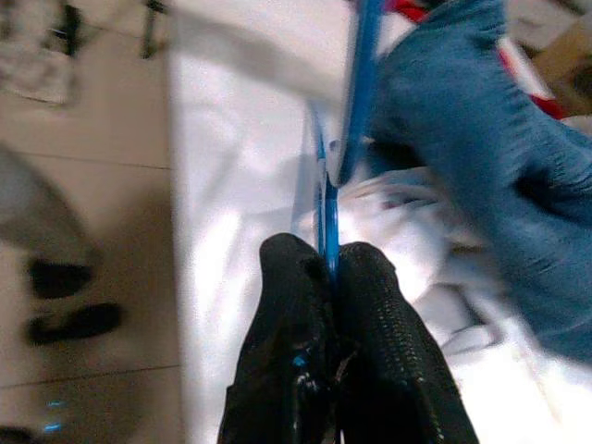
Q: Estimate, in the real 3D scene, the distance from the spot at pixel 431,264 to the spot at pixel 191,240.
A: approx. 172mm
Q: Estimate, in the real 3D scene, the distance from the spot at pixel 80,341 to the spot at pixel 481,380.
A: approx. 840mm
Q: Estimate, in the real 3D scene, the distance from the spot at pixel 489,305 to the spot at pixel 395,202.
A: approx. 103mm
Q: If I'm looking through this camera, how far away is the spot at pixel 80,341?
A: approx. 804mm
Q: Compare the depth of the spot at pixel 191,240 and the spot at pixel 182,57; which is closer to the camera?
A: the spot at pixel 191,240
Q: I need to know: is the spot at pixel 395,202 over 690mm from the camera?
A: no
